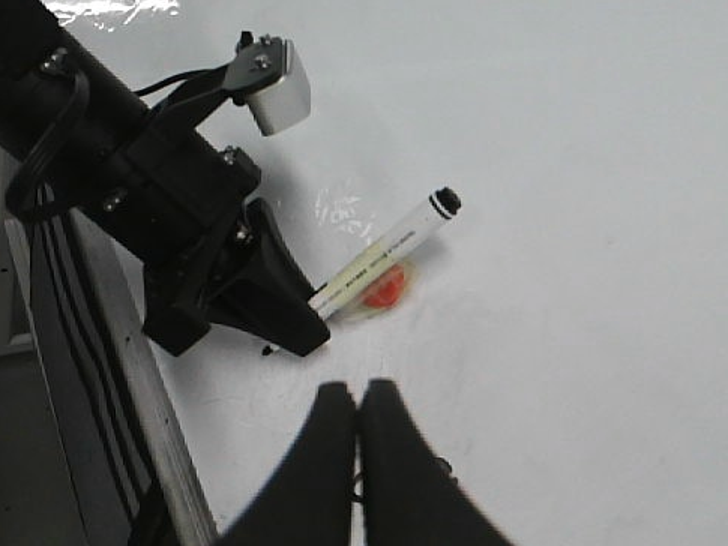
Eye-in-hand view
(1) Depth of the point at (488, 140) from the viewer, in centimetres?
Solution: 39.5 cm
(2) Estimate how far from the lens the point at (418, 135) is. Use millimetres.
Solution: 414 mm
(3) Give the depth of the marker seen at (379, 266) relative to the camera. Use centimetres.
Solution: 37.9 cm
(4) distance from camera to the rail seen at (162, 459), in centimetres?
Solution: 39.9 cm
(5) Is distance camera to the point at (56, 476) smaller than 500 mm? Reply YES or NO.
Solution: NO
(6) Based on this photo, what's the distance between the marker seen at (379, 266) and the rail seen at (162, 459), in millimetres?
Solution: 155 mm
